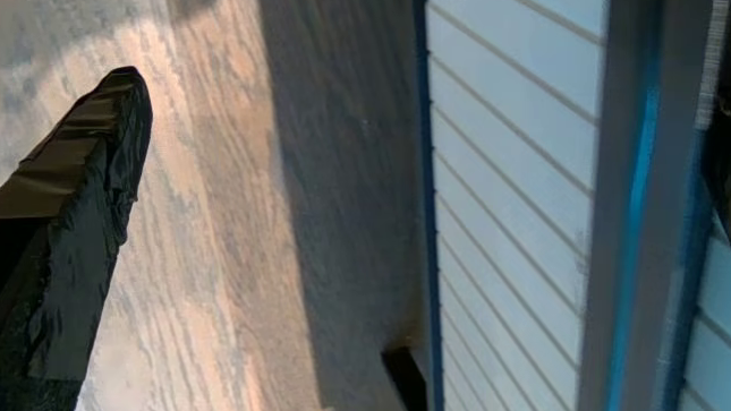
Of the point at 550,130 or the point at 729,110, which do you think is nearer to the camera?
the point at 729,110

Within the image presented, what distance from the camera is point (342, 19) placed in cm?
38.1

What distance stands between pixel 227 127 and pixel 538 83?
0.229 metres

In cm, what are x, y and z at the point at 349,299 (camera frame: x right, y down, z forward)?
(-1.0, 6.0, 48.1)

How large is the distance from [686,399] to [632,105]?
0.227 ft

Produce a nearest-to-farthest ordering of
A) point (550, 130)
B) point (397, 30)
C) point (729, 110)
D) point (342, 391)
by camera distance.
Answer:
point (729, 110) → point (550, 130) → point (397, 30) → point (342, 391)

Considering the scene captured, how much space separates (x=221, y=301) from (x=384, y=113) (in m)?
0.151

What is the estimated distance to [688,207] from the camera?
135 mm

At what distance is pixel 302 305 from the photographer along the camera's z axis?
470mm

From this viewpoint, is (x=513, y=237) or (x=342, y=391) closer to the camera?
(x=513, y=237)

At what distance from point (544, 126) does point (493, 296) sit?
0.286 ft

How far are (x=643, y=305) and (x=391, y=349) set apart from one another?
14.61 inches

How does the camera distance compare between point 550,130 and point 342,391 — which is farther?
point 342,391

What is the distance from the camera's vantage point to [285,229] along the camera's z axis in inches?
17.19

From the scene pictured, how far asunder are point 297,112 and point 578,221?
0.778ft

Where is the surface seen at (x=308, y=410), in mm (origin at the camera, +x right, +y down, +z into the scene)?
(-40, 142, 519)

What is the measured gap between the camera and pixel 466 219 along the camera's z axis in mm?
280

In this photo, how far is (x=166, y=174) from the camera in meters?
0.395

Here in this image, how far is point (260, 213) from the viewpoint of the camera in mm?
426

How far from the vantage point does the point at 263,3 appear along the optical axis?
36.4 cm

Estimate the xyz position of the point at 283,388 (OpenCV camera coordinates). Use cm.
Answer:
(-5.5, 12.3, 50.1)

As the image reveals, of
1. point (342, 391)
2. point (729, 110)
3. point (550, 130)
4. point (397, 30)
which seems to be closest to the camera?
point (729, 110)

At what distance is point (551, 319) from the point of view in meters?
0.221
